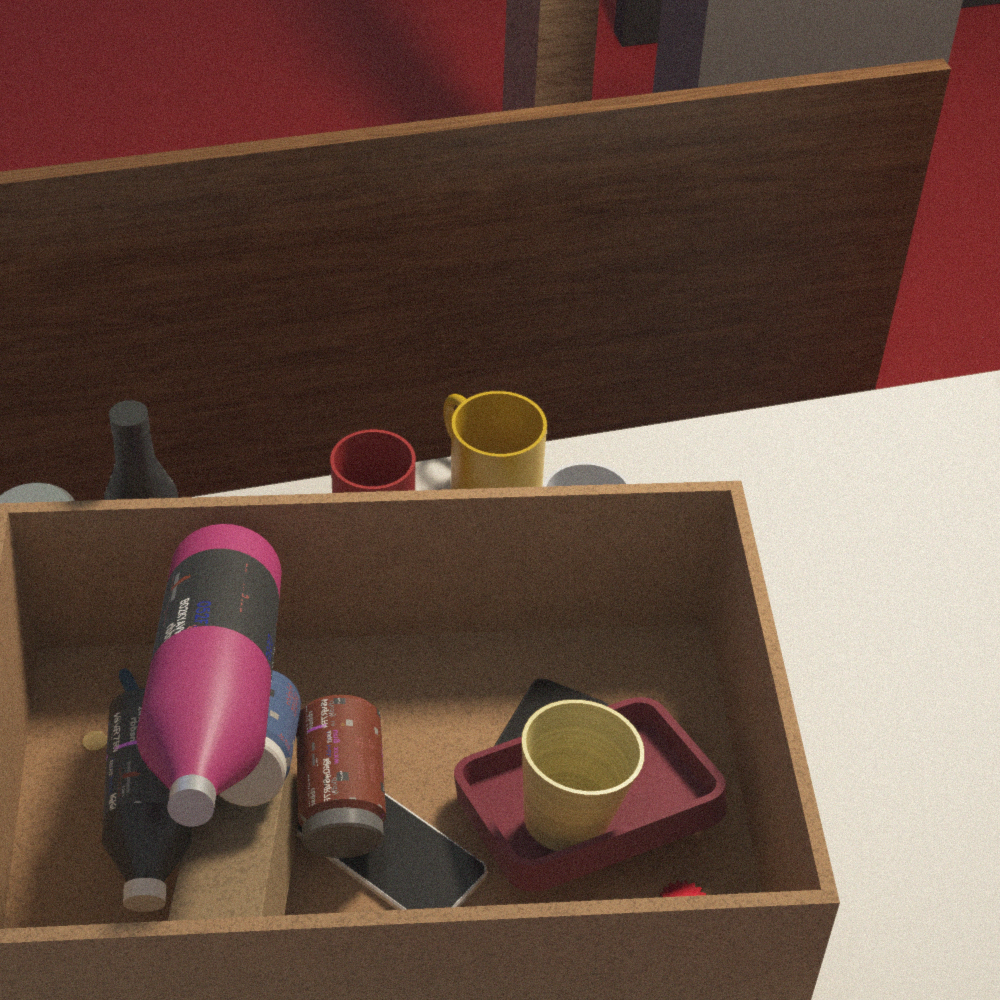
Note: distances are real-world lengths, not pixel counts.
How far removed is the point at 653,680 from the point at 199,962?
0.51 metres

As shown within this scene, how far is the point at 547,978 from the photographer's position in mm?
1295

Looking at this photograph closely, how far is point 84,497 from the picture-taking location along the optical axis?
6.819ft

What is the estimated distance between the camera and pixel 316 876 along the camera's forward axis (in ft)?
4.75

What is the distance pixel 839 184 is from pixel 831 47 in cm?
71.2

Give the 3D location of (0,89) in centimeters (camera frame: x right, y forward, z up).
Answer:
(-98.7, 369.7, 81.1)

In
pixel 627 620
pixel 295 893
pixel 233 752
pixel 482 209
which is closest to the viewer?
pixel 233 752

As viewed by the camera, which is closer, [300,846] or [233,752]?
[233,752]

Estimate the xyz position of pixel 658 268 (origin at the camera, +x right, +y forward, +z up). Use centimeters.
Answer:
(17.4, 205.5, 25.4)

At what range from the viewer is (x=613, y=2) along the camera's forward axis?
4.00 m

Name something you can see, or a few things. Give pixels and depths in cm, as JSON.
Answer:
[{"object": "bottle", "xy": [138, 812], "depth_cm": 134.6}]

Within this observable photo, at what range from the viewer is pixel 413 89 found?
3744 millimetres

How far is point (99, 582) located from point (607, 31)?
265.3 cm

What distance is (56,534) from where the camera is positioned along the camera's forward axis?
59.11 inches

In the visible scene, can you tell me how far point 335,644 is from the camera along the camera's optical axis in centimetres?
161.3

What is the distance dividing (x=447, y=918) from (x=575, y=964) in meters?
0.11

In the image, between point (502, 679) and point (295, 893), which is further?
point (502, 679)

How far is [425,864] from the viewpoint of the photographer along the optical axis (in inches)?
57.09
